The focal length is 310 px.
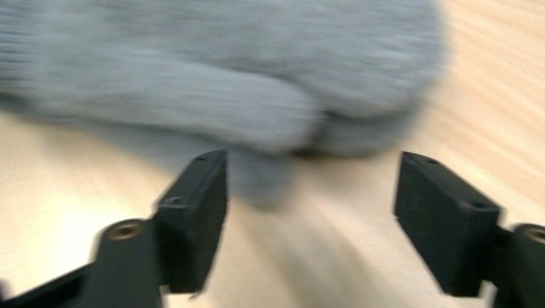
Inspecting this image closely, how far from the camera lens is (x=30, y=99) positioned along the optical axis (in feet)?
0.561

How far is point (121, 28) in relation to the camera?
14.1cm

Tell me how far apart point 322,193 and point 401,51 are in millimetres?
72

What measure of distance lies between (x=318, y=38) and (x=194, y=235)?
97mm

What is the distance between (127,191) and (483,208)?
148mm

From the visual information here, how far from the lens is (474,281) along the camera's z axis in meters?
0.070

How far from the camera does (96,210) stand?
150 millimetres

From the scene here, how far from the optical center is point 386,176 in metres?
0.149

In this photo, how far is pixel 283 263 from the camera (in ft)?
0.433

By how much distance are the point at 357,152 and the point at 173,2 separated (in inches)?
4.38

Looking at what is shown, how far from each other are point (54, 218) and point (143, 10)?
0.107 m

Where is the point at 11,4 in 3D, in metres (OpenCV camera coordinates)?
(-0.139, -0.080, 0.166)

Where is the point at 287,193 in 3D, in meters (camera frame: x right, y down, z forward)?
(0.007, 0.019, 0.148)

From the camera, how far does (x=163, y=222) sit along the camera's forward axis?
6.6cm

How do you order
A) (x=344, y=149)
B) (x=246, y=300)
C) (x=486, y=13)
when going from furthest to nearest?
(x=486, y=13) → (x=344, y=149) → (x=246, y=300)

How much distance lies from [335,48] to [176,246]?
10.0cm

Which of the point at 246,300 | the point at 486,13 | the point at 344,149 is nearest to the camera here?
the point at 246,300

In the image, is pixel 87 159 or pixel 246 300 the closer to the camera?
pixel 246 300

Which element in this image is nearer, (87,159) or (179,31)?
(179,31)

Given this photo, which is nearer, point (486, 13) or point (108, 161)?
point (108, 161)

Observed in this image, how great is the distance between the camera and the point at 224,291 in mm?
128

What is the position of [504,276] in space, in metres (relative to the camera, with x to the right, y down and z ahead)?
(0.048, 0.025, 0.062)

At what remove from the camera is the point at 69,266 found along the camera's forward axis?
0.450ft
